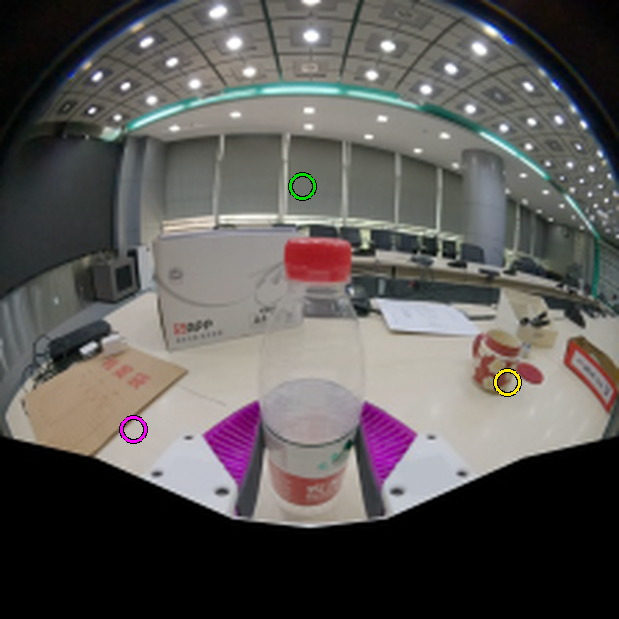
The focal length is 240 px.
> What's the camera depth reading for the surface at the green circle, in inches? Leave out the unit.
180.9
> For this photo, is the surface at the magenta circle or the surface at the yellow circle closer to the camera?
surface at the magenta circle
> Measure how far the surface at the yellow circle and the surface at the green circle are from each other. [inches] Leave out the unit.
200.3
